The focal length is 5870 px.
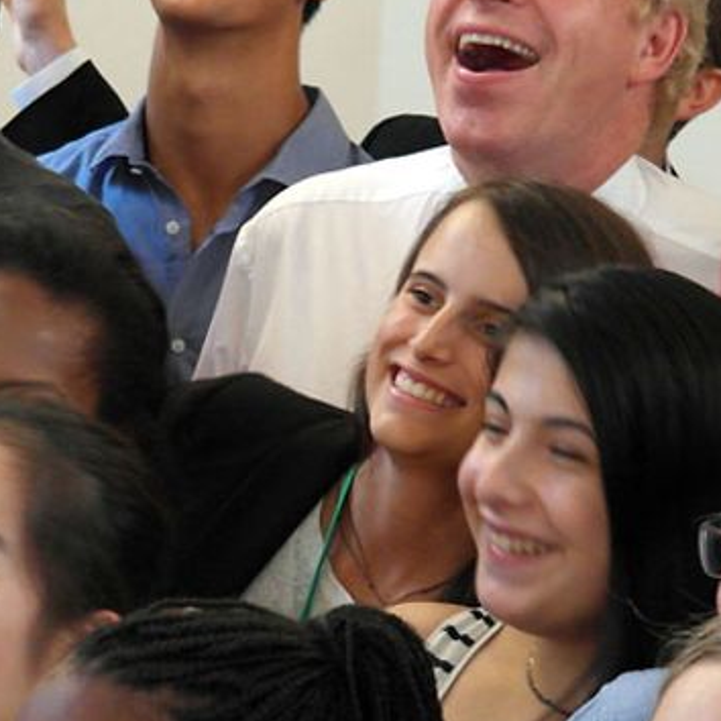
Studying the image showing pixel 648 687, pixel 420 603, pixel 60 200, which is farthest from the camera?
pixel 60 200

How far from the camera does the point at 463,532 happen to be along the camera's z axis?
185 inches

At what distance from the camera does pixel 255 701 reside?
11.4ft

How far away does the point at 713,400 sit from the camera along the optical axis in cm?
415

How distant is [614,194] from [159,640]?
2.36 metres

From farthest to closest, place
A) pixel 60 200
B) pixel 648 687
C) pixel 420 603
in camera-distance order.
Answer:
pixel 60 200 → pixel 420 603 → pixel 648 687

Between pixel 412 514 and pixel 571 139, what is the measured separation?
118 centimetres

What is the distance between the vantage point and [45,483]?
13.7 feet

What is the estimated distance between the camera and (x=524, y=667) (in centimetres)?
426

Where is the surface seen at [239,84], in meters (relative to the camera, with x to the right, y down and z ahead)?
(-0.14, -0.31, 6.68)

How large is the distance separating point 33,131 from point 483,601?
3403mm

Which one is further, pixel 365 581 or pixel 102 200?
pixel 102 200

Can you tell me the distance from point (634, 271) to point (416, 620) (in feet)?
1.08

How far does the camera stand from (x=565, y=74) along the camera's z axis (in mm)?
5769

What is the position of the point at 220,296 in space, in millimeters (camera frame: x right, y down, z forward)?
(-143, -66, 6038)

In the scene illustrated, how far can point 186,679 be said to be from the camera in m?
3.45

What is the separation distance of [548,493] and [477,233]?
0.61 m

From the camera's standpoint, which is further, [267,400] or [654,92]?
[654,92]

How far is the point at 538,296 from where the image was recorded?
4.29 meters

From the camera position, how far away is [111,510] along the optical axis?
13.9ft

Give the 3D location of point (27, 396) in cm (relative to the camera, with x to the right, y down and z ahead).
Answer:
(-25, 3, 450)

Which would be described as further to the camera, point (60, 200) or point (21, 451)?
point (60, 200)

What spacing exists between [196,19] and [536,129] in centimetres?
99
